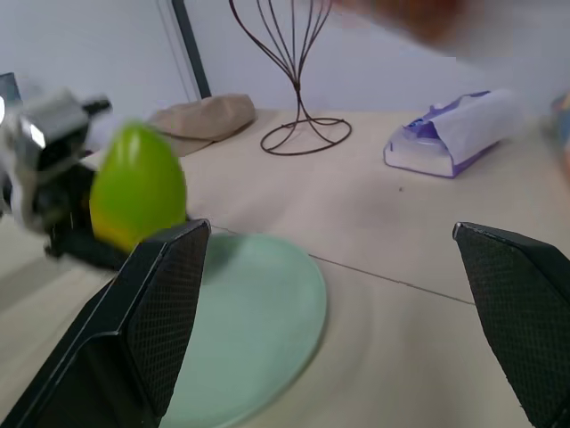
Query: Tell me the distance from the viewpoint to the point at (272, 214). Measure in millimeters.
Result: ~420 mm
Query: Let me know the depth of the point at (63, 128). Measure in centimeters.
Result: ~21.8 cm
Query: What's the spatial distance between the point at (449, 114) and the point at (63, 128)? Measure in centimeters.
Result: ~38.6 cm
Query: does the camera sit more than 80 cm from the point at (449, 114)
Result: no
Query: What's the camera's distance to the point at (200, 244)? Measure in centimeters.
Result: ~9.0 cm
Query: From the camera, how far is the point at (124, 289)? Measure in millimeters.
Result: ~63 mm
